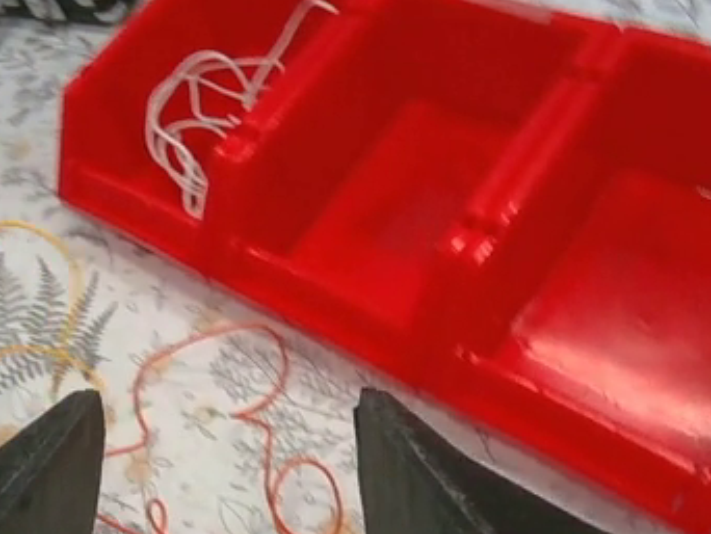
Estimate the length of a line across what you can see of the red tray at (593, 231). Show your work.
Actual span ≈ 17.8 cm
Opposite edges: (373, 361), (560, 14)
Span in pixels = sqrt((560 - 373)^2 + (361 - 14)^2) = 394 px
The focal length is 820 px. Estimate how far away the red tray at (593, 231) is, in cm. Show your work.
Distance from the camera = focal length * actual span / span in pixels = 820 * 17.8 / 394 = 37.0 cm
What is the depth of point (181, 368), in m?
0.423
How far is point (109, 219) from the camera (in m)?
0.450
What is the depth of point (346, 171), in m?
0.446
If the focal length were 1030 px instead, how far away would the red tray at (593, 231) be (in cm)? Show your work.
Distance from the camera = focal length * actual span / span in pixels = 1030 * 17.8 / 394 = 46.5 cm
